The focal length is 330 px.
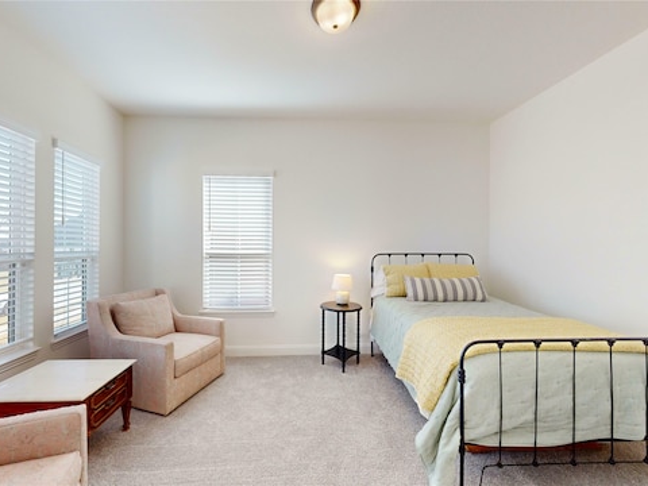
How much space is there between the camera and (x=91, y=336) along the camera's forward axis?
255 centimetres

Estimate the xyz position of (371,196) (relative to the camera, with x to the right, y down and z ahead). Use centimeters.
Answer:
(56, -56, 396)

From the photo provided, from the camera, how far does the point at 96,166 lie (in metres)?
3.12

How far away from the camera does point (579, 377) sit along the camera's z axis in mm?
1785

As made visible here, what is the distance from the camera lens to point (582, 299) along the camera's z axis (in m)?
2.88

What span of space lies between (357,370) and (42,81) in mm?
3682

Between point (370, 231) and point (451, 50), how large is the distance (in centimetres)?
200

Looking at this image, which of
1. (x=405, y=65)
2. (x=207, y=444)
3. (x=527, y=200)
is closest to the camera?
(x=207, y=444)

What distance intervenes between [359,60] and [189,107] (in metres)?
1.89

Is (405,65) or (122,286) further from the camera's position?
(122,286)

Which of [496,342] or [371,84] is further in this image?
[371,84]

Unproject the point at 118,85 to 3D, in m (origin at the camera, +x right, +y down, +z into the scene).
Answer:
(-1.90, -1.45, 2.91)

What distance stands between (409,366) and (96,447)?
2141mm

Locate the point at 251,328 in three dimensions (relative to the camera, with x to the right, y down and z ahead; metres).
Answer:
(-0.86, 1.01, 3.81)

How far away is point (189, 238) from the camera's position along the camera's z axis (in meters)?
3.74

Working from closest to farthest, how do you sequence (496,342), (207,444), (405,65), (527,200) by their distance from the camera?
(496,342)
(207,444)
(405,65)
(527,200)

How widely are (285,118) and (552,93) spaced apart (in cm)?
265

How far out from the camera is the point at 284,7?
6.48ft

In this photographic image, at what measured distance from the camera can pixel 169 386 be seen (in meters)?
2.44

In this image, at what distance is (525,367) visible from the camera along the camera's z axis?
1782mm

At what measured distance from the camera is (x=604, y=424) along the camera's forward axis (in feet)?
5.80

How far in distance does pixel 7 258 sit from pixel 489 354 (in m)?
3.04

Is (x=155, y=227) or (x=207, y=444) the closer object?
(x=207, y=444)
